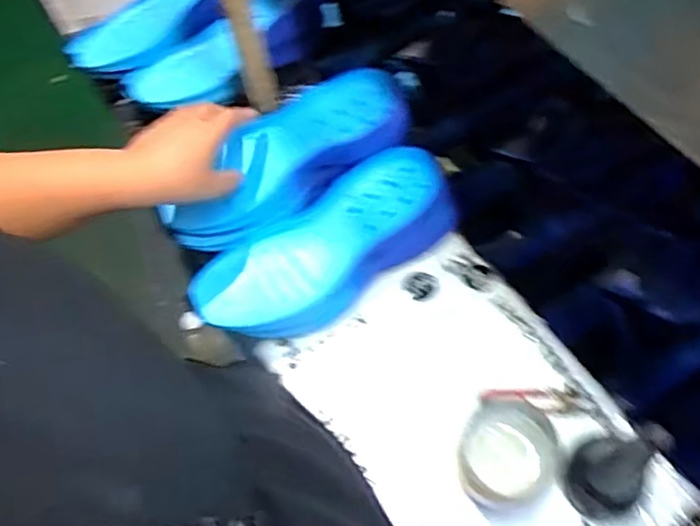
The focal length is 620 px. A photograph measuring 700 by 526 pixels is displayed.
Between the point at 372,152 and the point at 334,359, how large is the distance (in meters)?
0.209

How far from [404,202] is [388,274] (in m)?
0.079

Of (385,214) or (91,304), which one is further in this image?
(385,214)

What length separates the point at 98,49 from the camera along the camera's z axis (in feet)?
2.555

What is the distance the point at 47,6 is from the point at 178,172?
552 mm

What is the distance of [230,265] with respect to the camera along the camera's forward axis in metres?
0.613

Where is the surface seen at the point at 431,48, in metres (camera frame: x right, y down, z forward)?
(0.107, -0.280, 0.799)

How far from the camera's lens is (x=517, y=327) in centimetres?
59.9

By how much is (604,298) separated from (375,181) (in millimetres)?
269

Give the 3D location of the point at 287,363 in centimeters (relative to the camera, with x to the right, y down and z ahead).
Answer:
(-6.1, 9.8, 60.4)

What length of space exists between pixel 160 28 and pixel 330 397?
0.514 metres

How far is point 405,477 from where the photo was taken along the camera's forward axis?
0.553 metres

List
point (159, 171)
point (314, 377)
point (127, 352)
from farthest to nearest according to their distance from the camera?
point (314, 377) → point (159, 171) → point (127, 352)

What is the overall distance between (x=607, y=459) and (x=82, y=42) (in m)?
0.767

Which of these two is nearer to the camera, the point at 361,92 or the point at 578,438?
the point at 578,438

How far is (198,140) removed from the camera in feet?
1.836

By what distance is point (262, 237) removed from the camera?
623mm

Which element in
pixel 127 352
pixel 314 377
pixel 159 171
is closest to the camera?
pixel 127 352

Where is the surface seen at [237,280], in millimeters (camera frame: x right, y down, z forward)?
(-109, 17, 604)

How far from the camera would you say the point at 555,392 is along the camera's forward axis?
568mm

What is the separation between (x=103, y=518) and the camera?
0.237 metres

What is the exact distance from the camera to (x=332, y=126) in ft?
2.031
